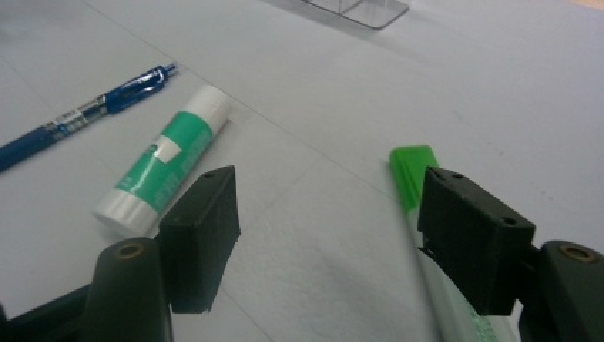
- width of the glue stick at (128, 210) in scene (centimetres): 2.4
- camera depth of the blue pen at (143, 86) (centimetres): 22.3
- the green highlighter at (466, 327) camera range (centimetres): 11.8
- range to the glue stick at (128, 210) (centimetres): 14.4
